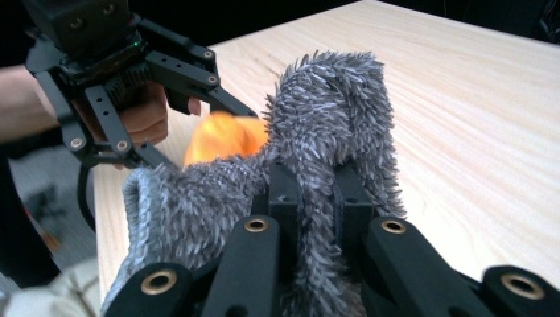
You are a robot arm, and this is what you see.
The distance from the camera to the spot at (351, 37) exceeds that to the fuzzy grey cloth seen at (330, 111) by 41 cm.
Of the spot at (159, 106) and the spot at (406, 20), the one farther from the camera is the spot at (406, 20).
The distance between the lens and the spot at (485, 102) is 32 cm.
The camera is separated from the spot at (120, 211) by 26 cm.
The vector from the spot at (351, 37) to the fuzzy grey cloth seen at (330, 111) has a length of 47 cm.
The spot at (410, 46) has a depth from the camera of 45 cm.
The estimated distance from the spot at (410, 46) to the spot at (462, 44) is 8 cm.
